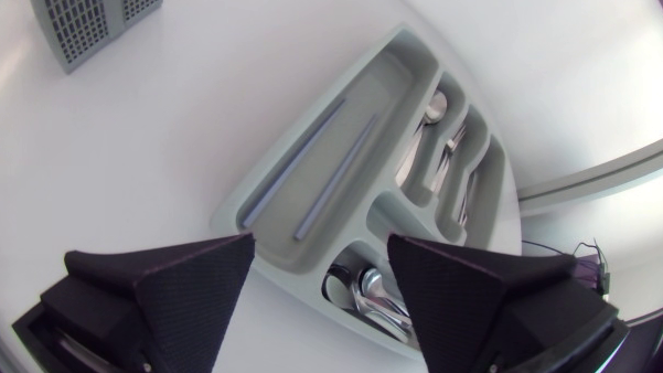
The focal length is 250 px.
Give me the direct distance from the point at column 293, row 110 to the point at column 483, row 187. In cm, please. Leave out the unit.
31.2
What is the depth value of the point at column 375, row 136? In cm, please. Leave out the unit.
28.1
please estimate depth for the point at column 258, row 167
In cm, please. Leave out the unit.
17.5
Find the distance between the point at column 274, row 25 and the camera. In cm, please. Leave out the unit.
25.6
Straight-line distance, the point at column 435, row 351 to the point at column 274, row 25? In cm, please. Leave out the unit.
33.1
